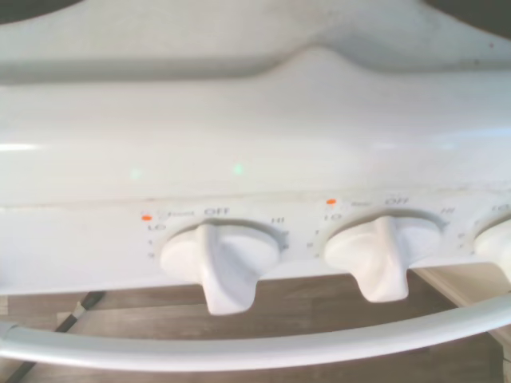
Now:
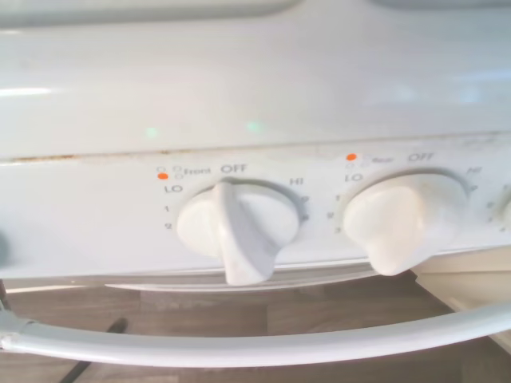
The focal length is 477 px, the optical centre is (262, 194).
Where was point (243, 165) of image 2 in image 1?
[226, 208]
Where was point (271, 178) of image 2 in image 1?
[253, 218]
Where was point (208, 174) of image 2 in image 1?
[192, 216]
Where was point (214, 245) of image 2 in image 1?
[196, 277]
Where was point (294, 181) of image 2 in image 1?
[275, 220]
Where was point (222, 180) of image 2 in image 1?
[205, 221]
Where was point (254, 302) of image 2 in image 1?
hidden
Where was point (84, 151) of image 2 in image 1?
[67, 199]
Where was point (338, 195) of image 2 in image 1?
[317, 230]
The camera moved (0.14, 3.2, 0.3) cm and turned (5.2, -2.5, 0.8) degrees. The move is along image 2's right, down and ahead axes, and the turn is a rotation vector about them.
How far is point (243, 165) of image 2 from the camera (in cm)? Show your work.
Match in image 1: (226, 208)
Lens distortion: small
Corrected for the turn = (226, 208) rotated by (-5.2, 2.5, -0.8) degrees = (247, 252)
Shift in y = 252 − 165 = 87 px
Pixels from centre = 252 − 194 = 58 px
Depth = (focal length × move down − pixels from centre × move ahead) / shift = (477 × 3.2 − 58 × 0.3) / 87 = (1526.4 − 17.4) / 87 = 1509 / 87 = 17.3 cm
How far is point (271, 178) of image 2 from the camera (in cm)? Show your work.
Match in image 1: (253, 218)
Lens distortion: small
Corrected for the turn = (253, 218) rotated by (-5.2, 2.5, -0.8) degrees = (274, 262)
Shift in y = 262 − 178 = 84 px
Pixels from centre = 262 − 194 = 68 px
Depth = (focal length × move down − pixels from centre × move ahead) / shift = (477 × 3.2 − 68 × 0.3) / 84 = (1526.4 − 20.4) / 84 = 1506 / 84 = 17.9 cm
